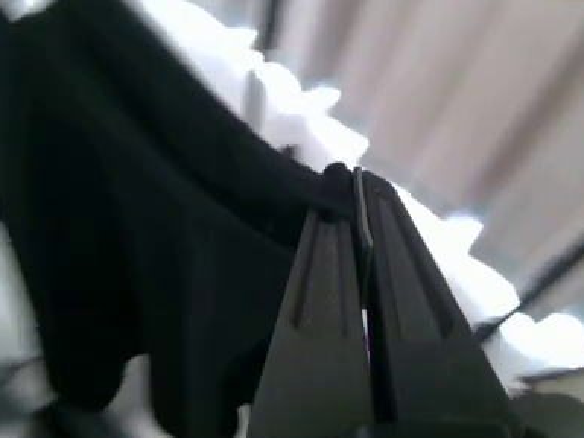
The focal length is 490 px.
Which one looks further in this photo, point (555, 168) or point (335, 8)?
point (335, 8)

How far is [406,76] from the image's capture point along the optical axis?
130.1 cm

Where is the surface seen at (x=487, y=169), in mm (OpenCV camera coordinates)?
(500, -127, 1234)

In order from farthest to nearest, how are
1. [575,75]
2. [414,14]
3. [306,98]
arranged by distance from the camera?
[306,98] > [414,14] > [575,75]

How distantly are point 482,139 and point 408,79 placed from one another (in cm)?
25.9

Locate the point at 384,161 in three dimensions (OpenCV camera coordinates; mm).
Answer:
(278, -174, 1474)

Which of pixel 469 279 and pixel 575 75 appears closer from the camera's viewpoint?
pixel 575 75

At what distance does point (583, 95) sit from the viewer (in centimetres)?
96.0

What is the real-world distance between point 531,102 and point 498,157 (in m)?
0.174

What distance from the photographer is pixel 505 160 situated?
117.9cm

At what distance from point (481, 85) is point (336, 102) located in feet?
1.698

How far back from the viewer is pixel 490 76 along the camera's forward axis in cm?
110.8

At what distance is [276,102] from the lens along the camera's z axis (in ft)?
5.085

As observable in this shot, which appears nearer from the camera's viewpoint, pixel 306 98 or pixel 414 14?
pixel 414 14

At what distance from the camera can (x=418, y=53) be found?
48.89 inches

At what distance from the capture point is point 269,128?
4.900 feet

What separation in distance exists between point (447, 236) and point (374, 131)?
1.235 feet

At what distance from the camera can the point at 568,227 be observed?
1.115 meters

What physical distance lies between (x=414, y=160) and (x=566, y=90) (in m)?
0.470

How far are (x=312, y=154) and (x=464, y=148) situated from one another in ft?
1.446

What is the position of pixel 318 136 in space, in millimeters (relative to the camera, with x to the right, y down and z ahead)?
(82, -256, 1506)

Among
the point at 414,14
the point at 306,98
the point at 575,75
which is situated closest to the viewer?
the point at 575,75

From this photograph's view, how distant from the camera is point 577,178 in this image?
1.041m
